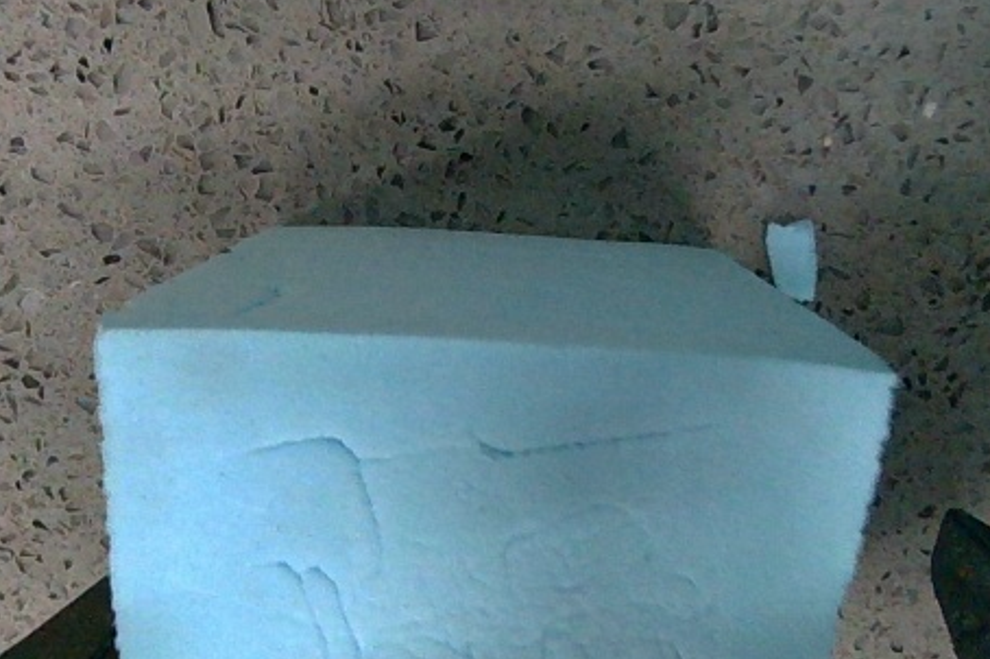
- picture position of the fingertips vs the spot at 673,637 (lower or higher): higher
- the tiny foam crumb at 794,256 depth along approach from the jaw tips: 2.9 centimeters
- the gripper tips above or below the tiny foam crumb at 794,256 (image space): below
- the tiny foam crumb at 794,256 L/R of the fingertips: right
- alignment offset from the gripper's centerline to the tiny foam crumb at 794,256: right: 3.2 centimeters; up: 2.2 centimeters
